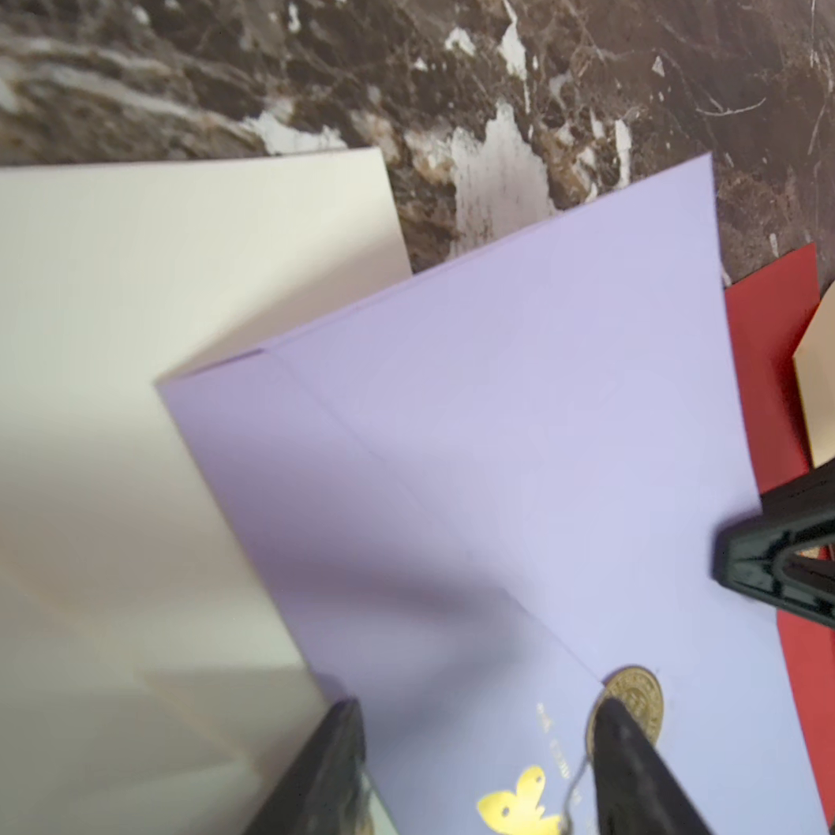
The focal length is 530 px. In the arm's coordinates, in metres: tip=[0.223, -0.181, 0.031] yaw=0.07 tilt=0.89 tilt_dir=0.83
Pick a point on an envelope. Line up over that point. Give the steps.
Envelope: at (474, 460)
Going straight down, the gripper lands at: (430, 701)
Gap right in the picture ≈ 0.006 m
Gap up in the picture ≈ 0.046 m
Picture right, in the arm's axes = (cos(yaw), sin(yaw)) = (cos(0.07), sin(0.07)) = (0.998, 0.070)
Picture up, in the arm's axes = (-sin(yaw), cos(yaw)) = (-0.070, 0.998)
Move = gap right × picture right + gap up × picture up = 0.006 × (0.998, 0.070) + 0.046 × (-0.070, 0.998) = (0.003, 0.046) m
Target = tip + move = (0.223, -0.181) + (0.003, 0.046) = (0.226, -0.135) m
Distance to move = √(0.003² + 0.046²) = 0.046 m
Lined up already (within 0.02 m)? 0.046 ≥ 0.02, so no
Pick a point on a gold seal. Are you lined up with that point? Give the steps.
Gold seal: at (632, 683)
Going straight down, the gripper lands at: (430, 701)
Gap right in the picture ≈ 0.058 m
Gap up in the picture ≈ -0.008 m (measured parallel to the ground, though from here the point appears above the landing spot)
Picture right, in the arm's axes = (cos(yaw), sin(yaw)) = (cos(0.07), sin(0.07)) = (0.998, 0.070)
Picture up, in the arm's axes = (-sin(yaw), cos(yaw)) = (-0.070, 0.998)
Move = gap right × picture right + gap up × picture up = 0.058 × (0.998, 0.070) + (-0.008) × (-0.070, 0.998) = (0.058, -0.004) m
Target = tip + move = (0.223, -0.181) + (0.058, -0.004) = (0.281, -0.185) m
Distance to move = √(0.058² + (-0.004)²) = 0.058 m
Lined up (within 0.02 m)? 0.058 ≥ 0.02, so no
